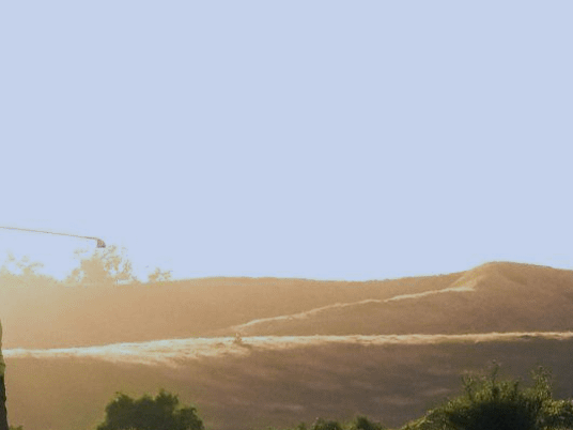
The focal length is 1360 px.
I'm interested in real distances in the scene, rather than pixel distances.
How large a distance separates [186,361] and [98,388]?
8.83 meters

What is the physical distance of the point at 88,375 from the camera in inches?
2494

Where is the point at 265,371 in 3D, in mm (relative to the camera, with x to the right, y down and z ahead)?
(-1069, 8032, 69357)

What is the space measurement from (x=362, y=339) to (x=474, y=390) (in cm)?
5661

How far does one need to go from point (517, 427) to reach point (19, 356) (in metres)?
47.8

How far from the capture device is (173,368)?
6775cm

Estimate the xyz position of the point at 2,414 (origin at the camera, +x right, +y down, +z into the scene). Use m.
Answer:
(-1.72, 1.21, 8.20)

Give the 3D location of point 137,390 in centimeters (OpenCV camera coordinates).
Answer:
(-677, 799, 6140)

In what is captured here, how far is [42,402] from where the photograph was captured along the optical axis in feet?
195

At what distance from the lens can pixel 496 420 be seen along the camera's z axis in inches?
833

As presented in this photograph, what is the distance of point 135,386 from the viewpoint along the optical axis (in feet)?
205

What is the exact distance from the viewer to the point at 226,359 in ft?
234

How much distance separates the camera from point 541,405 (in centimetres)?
2266

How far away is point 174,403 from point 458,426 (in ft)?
30.3

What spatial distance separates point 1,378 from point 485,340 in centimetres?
6963

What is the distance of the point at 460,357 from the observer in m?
73.5

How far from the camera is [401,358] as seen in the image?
73592 millimetres
